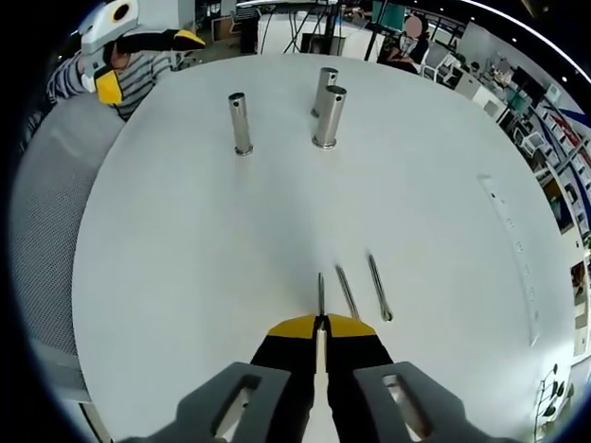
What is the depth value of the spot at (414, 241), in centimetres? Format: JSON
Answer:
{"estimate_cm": 15.4}
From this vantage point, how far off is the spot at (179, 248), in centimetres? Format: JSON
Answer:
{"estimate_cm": 14.0}
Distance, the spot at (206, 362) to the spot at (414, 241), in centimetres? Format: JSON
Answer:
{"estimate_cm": 19.2}
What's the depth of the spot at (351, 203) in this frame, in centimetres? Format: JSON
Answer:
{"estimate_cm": 16.8}
